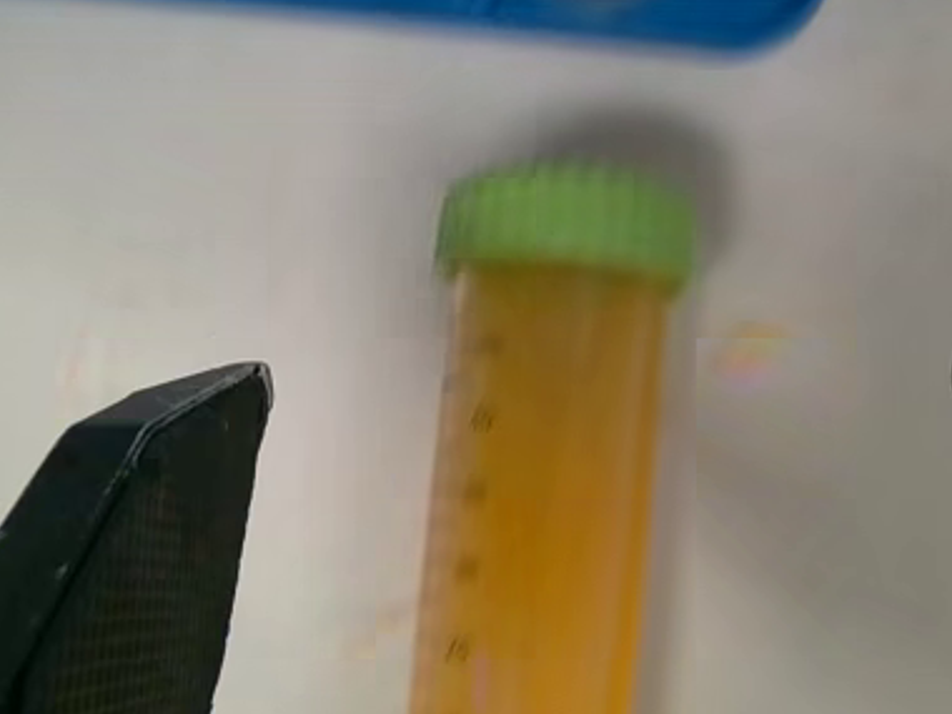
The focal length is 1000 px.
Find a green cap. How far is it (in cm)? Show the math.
Pixel: (595, 216)
Opposite edges: (442, 212), (694, 229)
Size in pixels = √((694 - 442)² + (229 - 212)²) = 253 px
True size ≈ 3.4 cm
Depth = focal length · true size / size in pixels = 1000 · 3.4 / 253 = 13.4 cm
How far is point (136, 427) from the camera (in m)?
0.074
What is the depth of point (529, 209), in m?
0.127
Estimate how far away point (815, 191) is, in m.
0.148
